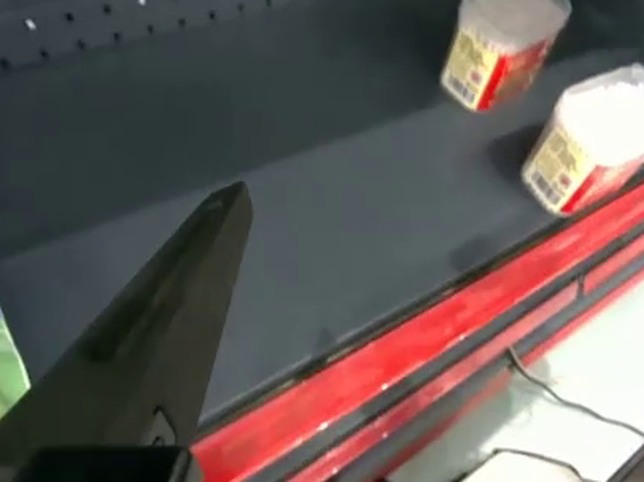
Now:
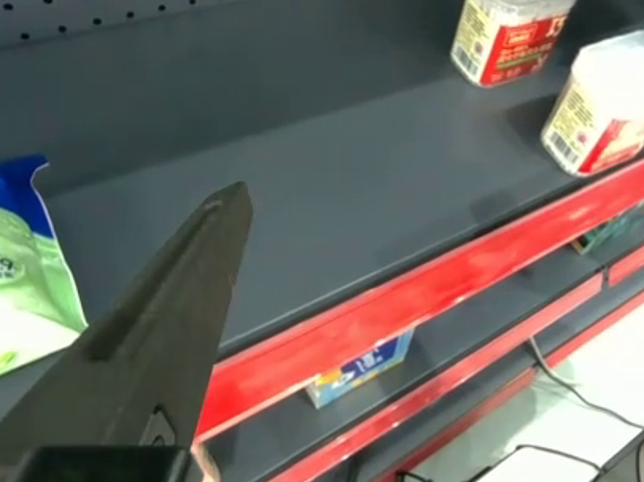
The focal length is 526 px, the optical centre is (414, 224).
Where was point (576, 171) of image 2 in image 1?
[558, 210]
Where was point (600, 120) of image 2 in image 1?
[583, 165]
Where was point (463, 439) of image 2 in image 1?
[441, 442]
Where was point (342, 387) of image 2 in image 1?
hidden
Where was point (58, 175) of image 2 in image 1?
[3, 235]
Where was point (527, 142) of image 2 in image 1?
[507, 179]
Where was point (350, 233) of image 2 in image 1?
[326, 289]
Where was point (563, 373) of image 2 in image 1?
[538, 371]
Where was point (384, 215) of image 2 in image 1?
[361, 268]
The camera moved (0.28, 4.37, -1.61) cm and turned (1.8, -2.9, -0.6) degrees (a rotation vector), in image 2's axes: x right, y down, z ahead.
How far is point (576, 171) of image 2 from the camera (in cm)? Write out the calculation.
Match in image 1: (558, 210)
Lens distortion: small
With the camera's turn undone = (558, 210) rotated by (-1.8, 2.9, 0.6) degrees = (587, 228)
Parallax in y = 228 - 171 = 57 px
Pixels from centre = 228 - 224 = 4 px
Depth = (focal length * move down - pixels from centre * move ahead) / parallax = (526 * 4.37 - 4 * (-1.61)) / 57 = (2298.62 - (-6.44)) / 57 = 2305.06 / 57 = 40.4 cm
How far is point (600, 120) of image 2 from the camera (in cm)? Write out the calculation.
Match in image 1: (583, 165)
Lens distortion: small
With the camera's turn undone = (583, 165) rotated by (-1.8, 2.9, 0.6) degrees = (613, 183)
Parallax in y = 183 - 120 = 63 px
Pixels from centre = 183 - 224 = -41 px
Depth = (focal length * move down - pixels from centre * move ahead) / parallax = (526 * 4.37 - (-41) * (-1.61)) / 63 = (2298.62 - 66.01) / 63 = 2232.61 / 63 = 35.4 cm
